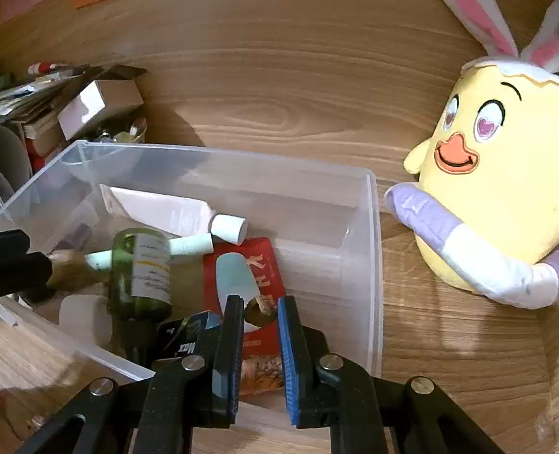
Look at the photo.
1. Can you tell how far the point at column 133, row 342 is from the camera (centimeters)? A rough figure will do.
14 centimeters
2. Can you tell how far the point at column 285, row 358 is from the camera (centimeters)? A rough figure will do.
8 centimeters
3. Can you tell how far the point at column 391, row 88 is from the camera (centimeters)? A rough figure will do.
24 centimeters
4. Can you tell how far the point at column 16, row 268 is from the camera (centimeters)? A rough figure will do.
10 centimeters
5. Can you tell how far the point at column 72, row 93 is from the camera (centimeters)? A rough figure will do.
22 centimeters
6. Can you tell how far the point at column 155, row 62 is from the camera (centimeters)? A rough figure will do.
27 centimeters
